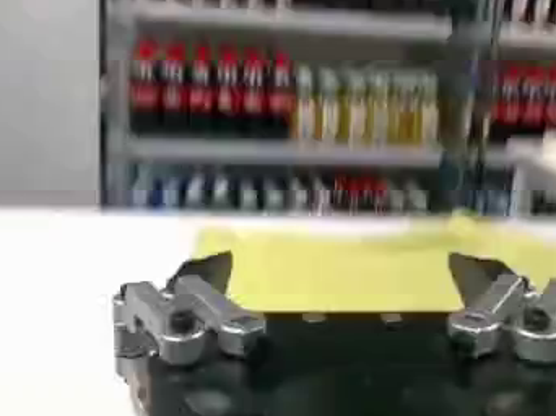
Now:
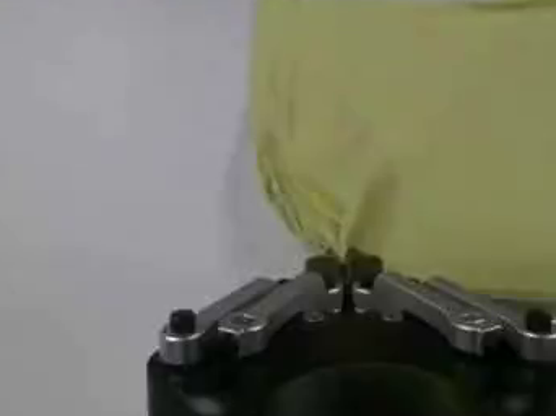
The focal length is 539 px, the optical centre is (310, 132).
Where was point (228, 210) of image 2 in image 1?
out of view
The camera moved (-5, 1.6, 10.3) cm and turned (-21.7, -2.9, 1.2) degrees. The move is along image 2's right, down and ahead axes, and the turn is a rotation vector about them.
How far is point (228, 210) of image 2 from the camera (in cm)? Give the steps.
Match in image 1: out of view, so can't triangulate
Estimated depth ≈ 29.3 cm
